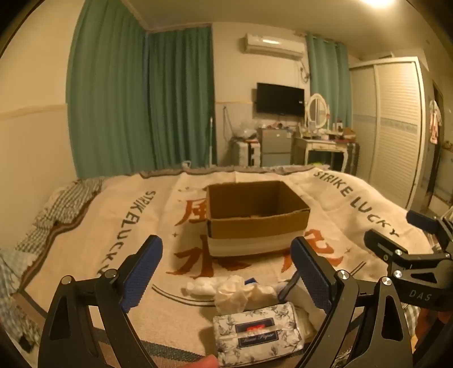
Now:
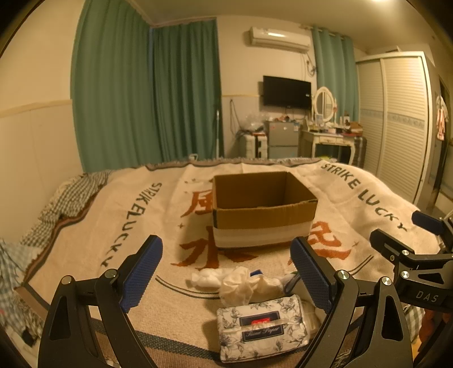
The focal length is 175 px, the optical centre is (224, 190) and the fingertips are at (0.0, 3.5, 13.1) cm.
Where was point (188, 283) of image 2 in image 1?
[183, 292]
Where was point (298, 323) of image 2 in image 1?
[292, 329]
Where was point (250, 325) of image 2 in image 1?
[245, 331]
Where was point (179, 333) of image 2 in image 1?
[177, 340]
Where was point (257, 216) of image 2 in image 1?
[251, 226]
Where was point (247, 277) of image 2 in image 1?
[242, 285]
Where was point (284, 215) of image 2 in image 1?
[277, 224]
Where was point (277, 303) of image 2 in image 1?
[271, 310]
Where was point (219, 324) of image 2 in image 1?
[216, 331]
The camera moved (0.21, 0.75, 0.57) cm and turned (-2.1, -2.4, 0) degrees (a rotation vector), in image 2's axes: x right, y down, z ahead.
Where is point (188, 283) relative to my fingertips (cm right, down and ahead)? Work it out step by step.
Same point in image 1: (183, 292)
Lens distortion: too large to triangulate
Depth by eye ≈ 27.3 cm
Right of the camera ≈ -6.4 cm
Down from the camera ≈ 16.5 cm
From the fingertips = (right, down, depth) − fingertips = (-6.4, 16.5, 27.3) − (0.0, 3.5, 13.1) = (-6.4, 13.0, 14.2) cm
Would closing now pinch that exact spot? no
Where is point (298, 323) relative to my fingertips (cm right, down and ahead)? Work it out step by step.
Same point in image 1: (292, 329)
Lens distortion: too large to triangulate
Depth by eye ≈ 15.5 cm
Right of the camera ≈ 9.2 cm
Down from the camera ≈ 16.6 cm
From the fingertips = (right, down, depth) − fingertips = (9.2, 16.6, 15.5) − (0.0, 3.5, 13.1) = (9.2, 13.1, 2.4) cm
Would closing now pinch that exact spot? no
